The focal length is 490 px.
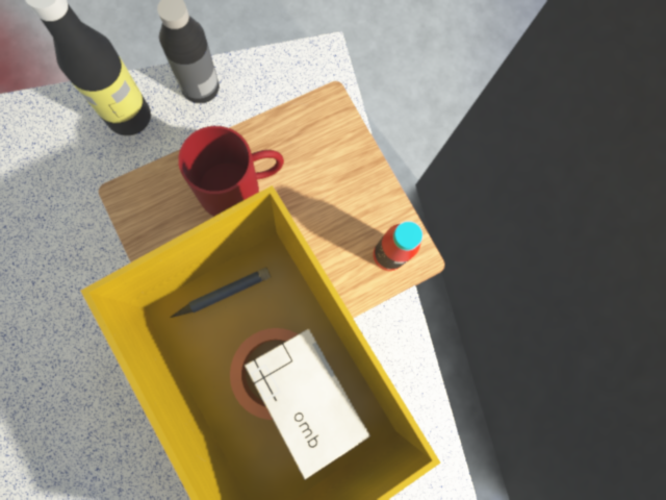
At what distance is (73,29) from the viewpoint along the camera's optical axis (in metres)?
0.472

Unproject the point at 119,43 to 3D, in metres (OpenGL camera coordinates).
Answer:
(-0.733, 0.708, -1.690)

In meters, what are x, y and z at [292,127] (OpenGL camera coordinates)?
(-0.055, 0.168, -0.676)

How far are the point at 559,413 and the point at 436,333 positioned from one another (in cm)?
53.8

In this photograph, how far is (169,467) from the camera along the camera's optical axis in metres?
0.580

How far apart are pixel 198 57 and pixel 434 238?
45.10 inches

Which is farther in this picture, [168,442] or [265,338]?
[265,338]

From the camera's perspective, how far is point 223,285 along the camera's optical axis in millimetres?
623

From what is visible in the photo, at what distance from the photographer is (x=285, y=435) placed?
1.543 ft

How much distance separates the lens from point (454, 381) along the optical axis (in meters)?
1.544

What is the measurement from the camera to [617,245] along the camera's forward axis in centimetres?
76.1

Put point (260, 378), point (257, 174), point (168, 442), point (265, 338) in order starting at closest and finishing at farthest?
point (168, 442) → point (260, 378) → point (265, 338) → point (257, 174)

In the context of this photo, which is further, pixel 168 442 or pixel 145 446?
pixel 145 446

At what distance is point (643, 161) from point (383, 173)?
35.5 cm

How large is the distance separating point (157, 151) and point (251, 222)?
0.214 metres

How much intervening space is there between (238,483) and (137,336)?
21.1 cm

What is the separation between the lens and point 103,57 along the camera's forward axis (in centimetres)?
51.6

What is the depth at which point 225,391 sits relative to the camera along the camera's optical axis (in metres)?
0.598

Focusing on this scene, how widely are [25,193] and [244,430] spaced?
1.343ft

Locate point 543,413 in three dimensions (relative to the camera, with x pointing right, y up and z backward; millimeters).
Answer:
(484, -374, -1133)

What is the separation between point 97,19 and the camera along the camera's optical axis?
170.2cm

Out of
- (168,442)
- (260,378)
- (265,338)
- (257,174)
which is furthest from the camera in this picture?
(257,174)
